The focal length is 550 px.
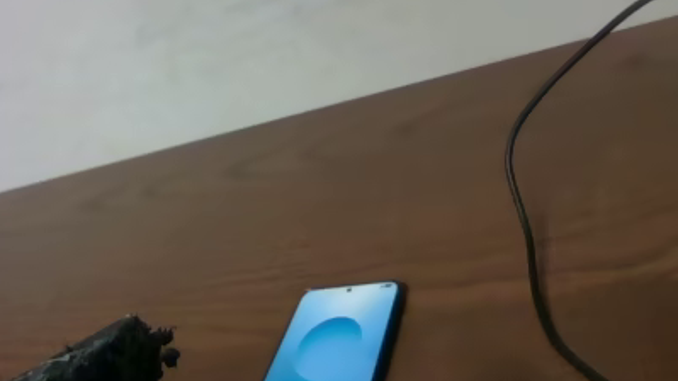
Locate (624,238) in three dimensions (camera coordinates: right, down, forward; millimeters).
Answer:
(171, 29, 312)

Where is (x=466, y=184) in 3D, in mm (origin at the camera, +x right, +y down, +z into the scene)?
(100, -5, 422)

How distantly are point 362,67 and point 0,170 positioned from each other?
21.74 inches

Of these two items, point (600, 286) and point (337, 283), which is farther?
point (337, 283)

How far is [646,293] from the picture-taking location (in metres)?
0.277

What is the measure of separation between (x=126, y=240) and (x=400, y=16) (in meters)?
0.358

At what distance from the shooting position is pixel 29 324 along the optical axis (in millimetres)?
517

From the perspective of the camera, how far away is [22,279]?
1.955ft

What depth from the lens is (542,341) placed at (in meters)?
0.283

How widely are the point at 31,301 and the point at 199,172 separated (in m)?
0.197

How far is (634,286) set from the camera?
0.284 metres

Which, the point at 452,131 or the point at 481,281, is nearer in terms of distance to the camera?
the point at 481,281

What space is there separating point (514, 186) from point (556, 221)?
0.055m

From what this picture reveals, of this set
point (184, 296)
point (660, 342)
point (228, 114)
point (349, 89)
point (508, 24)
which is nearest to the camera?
point (660, 342)

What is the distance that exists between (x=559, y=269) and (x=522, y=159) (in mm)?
127

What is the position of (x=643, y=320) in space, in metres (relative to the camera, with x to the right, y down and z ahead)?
(0.155, 0.067, 0.265)

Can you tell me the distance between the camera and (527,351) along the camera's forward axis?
0.926 ft

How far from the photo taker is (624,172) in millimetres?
358

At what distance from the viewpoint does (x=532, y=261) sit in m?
0.327

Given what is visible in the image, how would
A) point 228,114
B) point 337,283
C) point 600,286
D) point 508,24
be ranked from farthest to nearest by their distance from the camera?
point 228,114 > point 508,24 > point 337,283 > point 600,286

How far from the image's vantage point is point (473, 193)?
40.9 cm

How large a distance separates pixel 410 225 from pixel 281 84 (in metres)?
0.314

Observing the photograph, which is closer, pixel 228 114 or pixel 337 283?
pixel 337 283
